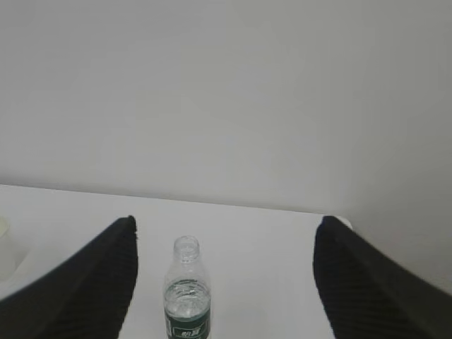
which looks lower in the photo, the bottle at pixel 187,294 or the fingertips the bottle at pixel 187,294
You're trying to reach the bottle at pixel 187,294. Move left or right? left
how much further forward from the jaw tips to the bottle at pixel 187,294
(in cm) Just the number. 17.7
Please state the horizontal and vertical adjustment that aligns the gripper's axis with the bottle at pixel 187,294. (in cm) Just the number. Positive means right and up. [-3.6, -21.1]
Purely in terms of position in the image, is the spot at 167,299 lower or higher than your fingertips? lower
